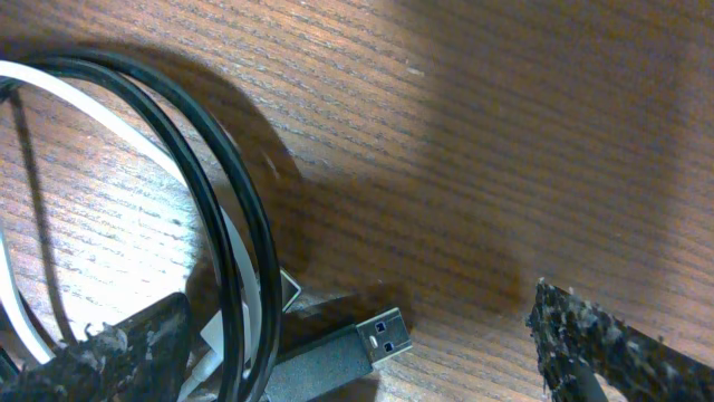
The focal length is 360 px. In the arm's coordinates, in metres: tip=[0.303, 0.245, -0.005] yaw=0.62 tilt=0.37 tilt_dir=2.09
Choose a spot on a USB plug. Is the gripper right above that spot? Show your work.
USB plug: at (374, 333)
Where the gripper would land: (352, 332)
Gap right in the picture ≈ 0.006 m
Gap up in the picture ≈ 0.000 m
Picture right, in the arm's axes = (cos(yaw), sin(yaw)) = (cos(0.62), sin(0.62)) = (0.814, 0.581)
Picture up, in the arm's axes = (-sin(yaw), cos(yaw)) = (-0.581, 0.814)
Move = gap right * picture right + gap up * picture up = 0.006 * (0.814, 0.581) + 0.000 * (-0.581, 0.814) = (0.005, 0.003) m
Target = tip + move = (0.303, 0.245) + (0.005, 0.003) = (0.308, 0.248) m
Distance to move = sqrt(0.005^2 + 0.003^2) = 0.006 m
Lined up (within 0.02 m)? 0.006 < 0.02, so yes
